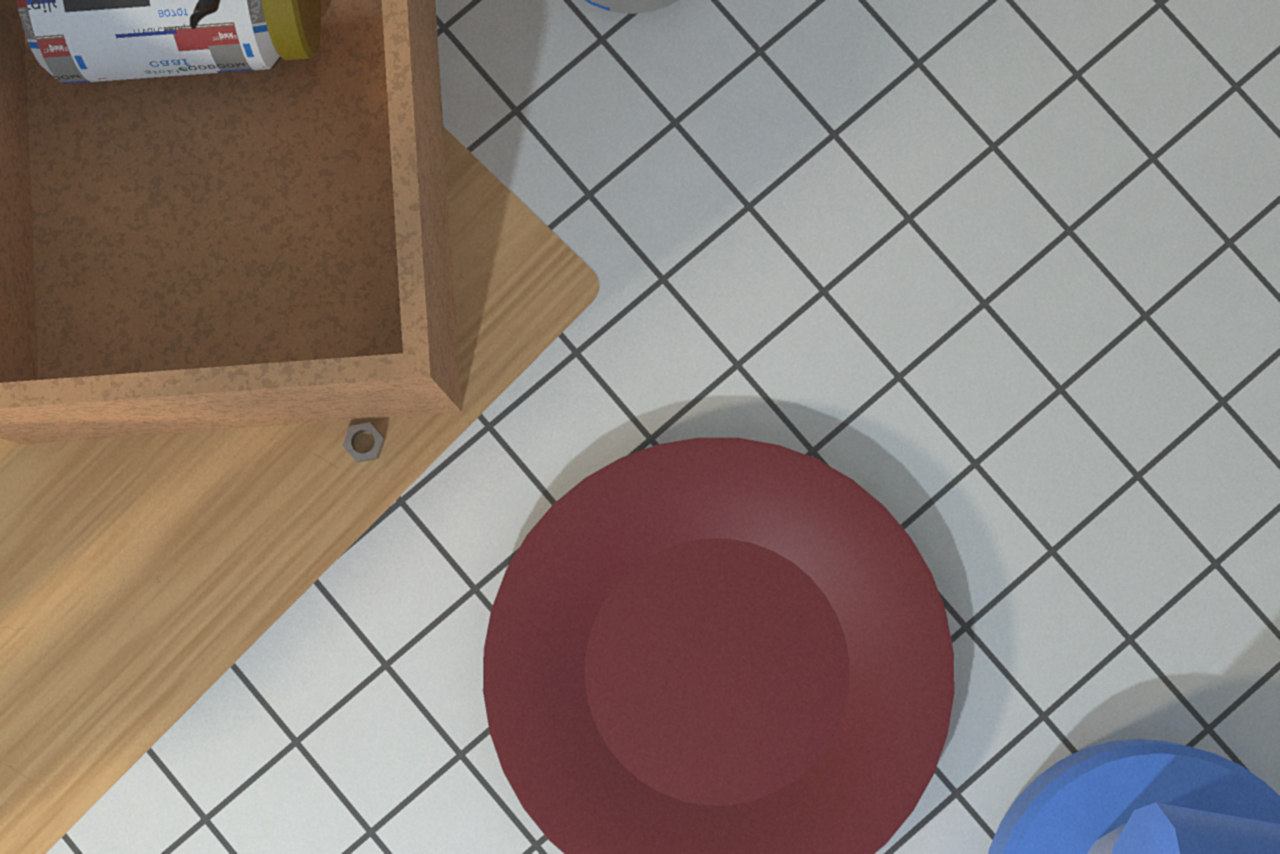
1. If you measured straight from the nut at (352, 436) to the plate at (718, 659) with a ruler, what would you get? Answer in a sentence.
Taking depth into account, the nut at (352, 436) and the plate at (718, 659) are 19.2 centimetres apart.
2. How much distance separates the camera from pixel (262, 760)? Answer in a sentence.
Measured from the camera, pixel (262, 760) is 79.1 centimetres away.
3. Where along the depth axis is the plate at (718, 659), counting from the camera? Answer in a sentence.
The plate at (718, 659) sits 79.1 centimetres from the camera.
4. Where along the depth axis is the nut at (352, 436), counting from the camera? Answer in a sentence.
The distance from the camera to the nut at (352, 436) is 79.7 centimetres.
